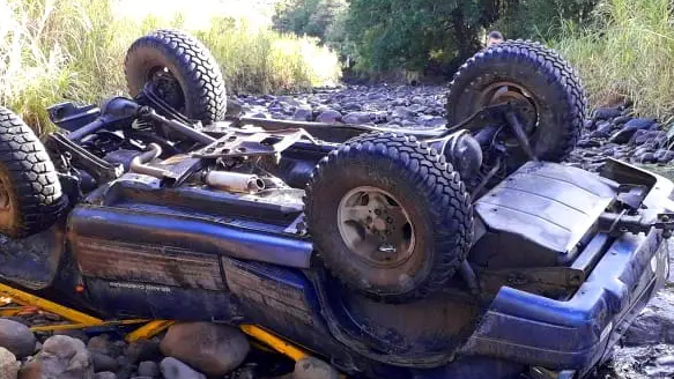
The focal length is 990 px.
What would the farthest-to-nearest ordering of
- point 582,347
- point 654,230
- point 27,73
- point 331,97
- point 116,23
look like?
1. point 331,97
2. point 116,23
3. point 27,73
4. point 654,230
5. point 582,347

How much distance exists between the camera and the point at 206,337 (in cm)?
444

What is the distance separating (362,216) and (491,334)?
0.69 metres

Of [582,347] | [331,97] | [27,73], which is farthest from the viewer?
[331,97]

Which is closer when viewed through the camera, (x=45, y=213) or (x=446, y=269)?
(x=446, y=269)

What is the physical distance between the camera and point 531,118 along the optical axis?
497 cm

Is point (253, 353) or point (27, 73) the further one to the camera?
point (27, 73)

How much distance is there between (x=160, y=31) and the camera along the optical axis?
607cm

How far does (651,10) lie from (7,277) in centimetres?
776

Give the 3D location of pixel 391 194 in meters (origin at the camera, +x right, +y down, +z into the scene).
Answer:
(0.20, 0.02, 3.67)

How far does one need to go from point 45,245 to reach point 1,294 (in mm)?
487

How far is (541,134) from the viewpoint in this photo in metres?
4.92

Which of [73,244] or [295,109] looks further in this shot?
[295,109]

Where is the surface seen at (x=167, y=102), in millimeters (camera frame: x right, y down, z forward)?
(-1037, -531, 6081)

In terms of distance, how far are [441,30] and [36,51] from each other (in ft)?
63.9

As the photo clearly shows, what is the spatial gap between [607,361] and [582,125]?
1.20 m

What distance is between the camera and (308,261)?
3.97m

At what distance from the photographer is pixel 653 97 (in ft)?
33.1

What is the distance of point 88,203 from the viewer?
4.67m

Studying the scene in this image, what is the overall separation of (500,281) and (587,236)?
48 centimetres

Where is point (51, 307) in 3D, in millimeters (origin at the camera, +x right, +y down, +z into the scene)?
(-1457, 605, 5030)

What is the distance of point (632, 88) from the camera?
10684mm

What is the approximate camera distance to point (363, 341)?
157 inches
